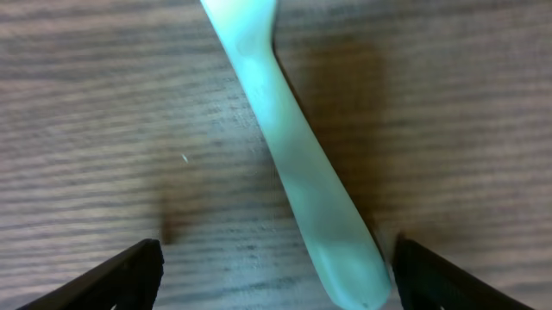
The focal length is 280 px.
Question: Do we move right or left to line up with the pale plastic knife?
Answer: right

